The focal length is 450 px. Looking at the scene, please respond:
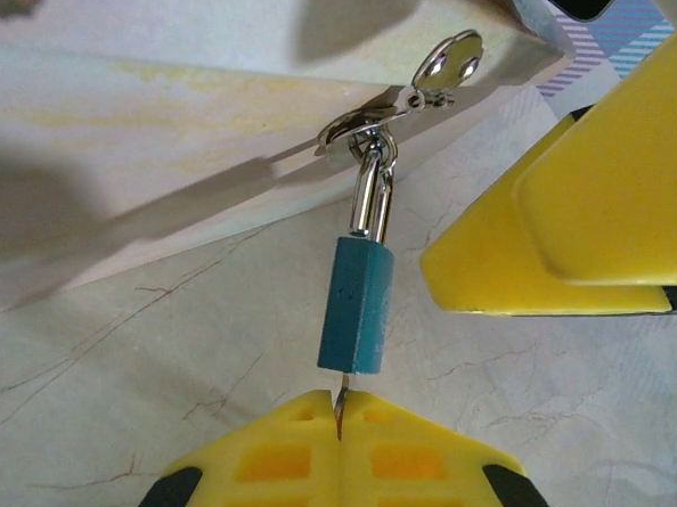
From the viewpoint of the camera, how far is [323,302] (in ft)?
0.462

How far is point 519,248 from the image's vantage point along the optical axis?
0.334 ft

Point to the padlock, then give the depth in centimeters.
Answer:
[358, 305], 8.4 centimeters

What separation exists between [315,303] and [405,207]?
8.2 centimetres

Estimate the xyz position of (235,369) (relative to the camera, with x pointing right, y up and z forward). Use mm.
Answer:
(-25, -29, 110)

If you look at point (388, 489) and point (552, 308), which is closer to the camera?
point (388, 489)

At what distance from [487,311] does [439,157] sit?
0.525 feet

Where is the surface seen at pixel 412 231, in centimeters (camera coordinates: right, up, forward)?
(3.2, 1.0, 19.6)

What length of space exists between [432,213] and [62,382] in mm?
170

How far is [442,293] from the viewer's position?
11.0 centimetres

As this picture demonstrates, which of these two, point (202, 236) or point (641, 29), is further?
point (641, 29)

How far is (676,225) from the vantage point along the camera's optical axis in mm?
47

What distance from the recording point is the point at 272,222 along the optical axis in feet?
0.456

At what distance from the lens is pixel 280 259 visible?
0.137 m

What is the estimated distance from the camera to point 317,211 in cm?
15.9

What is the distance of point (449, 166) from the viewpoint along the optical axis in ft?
0.843

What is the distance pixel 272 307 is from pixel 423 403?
0.064m

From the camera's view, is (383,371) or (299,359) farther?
(383,371)
